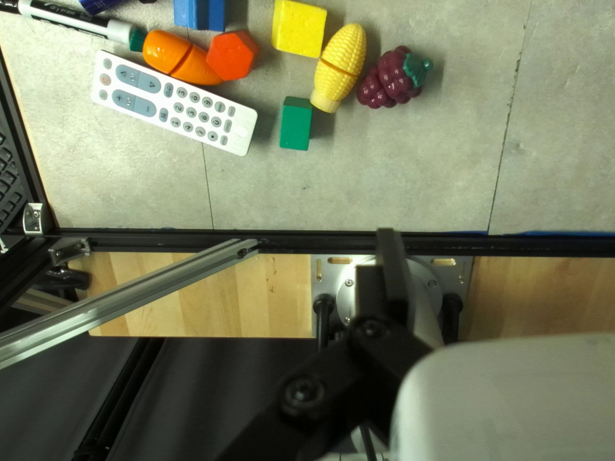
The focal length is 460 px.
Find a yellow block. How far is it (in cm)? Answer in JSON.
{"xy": [299, 21], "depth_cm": 38.3}
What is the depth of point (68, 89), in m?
0.437
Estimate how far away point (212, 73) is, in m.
0.407
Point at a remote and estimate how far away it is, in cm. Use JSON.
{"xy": [147, 95], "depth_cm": 41.8}
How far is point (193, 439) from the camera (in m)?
0.938
